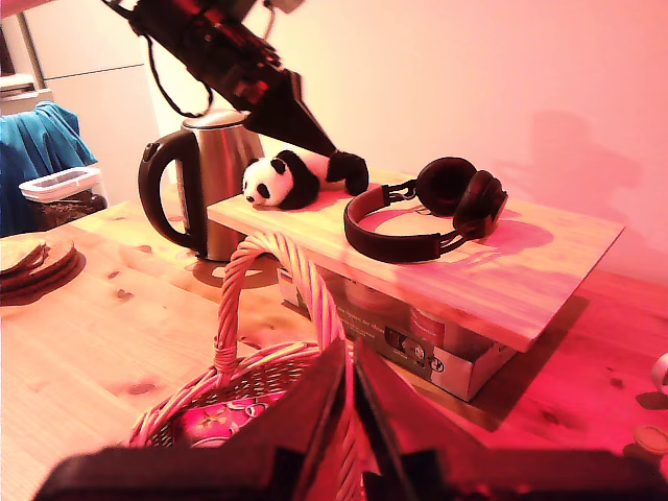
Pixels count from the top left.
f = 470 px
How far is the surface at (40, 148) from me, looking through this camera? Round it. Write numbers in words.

Forty-seven inches.

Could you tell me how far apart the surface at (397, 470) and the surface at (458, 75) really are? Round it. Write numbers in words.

Thirty-one inches.

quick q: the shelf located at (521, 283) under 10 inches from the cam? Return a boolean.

False

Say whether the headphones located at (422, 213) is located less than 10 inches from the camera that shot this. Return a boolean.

False

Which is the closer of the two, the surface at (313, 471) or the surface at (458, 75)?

The surface at (313, 471).

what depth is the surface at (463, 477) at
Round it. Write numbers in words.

Two inches.

